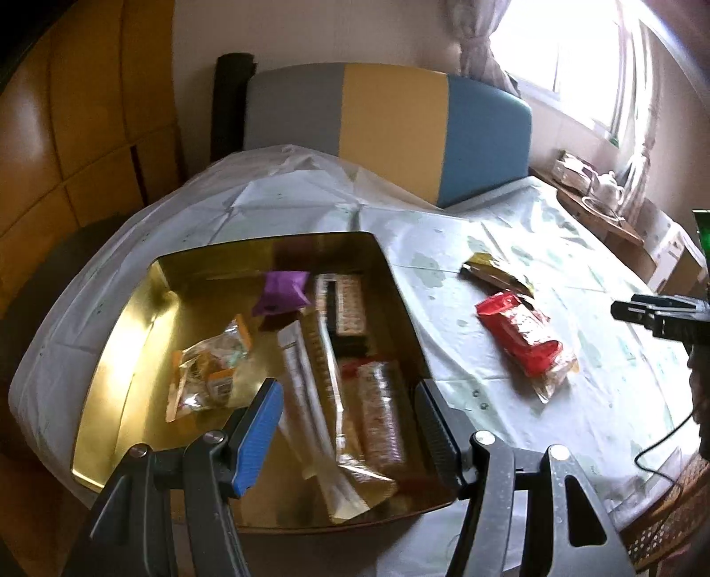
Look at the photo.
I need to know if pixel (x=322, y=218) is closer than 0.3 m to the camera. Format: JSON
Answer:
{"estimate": false}
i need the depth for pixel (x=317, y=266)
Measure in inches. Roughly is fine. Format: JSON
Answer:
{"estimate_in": 13}
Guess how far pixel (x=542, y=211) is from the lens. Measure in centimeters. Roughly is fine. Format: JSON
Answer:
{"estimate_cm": 72}
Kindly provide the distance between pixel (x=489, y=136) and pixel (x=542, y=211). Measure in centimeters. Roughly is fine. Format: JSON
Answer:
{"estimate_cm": 34}
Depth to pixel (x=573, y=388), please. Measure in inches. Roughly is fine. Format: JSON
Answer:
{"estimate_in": 9}
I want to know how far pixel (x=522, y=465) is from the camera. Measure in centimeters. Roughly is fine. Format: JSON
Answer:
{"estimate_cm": 6}
